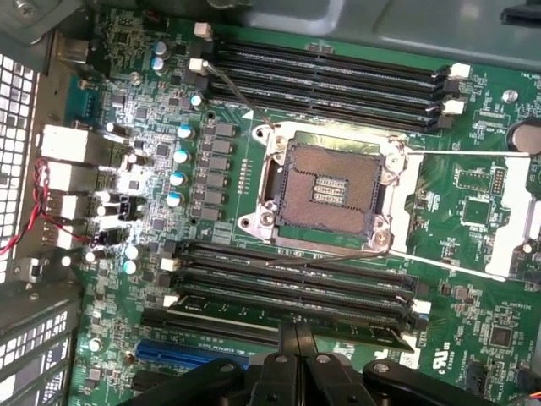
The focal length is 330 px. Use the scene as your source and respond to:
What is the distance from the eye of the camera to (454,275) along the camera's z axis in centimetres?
20.6

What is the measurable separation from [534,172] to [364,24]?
13.8 cm

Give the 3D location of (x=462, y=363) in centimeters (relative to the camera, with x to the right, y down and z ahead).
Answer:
(12.2, 9.9, 20.8)

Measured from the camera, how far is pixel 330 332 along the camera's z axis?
0.620ft

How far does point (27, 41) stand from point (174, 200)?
0.105 m

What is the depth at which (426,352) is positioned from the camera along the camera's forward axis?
0.208m

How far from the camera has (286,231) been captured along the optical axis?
20.7 centimetres

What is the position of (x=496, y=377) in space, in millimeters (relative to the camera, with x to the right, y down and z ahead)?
(143, 108, 207)

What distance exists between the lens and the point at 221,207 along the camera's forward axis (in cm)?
20.8

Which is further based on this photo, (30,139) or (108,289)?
(108,289)

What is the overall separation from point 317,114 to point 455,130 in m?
0.086

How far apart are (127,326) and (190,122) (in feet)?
0.449

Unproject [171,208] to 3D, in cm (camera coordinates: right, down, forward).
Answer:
(-6.2, 0.1, 21.0)

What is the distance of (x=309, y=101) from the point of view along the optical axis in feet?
0.673

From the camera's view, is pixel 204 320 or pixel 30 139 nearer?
pixel 30 139

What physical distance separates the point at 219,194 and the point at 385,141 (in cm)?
10.7

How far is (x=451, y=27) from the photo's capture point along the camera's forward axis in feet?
0.575

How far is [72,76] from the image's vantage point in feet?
0.642

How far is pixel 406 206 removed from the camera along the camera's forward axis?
20.0 cm

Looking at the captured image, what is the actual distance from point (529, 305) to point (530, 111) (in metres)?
0.121

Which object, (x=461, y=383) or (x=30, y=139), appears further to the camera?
(x=461, y=383)
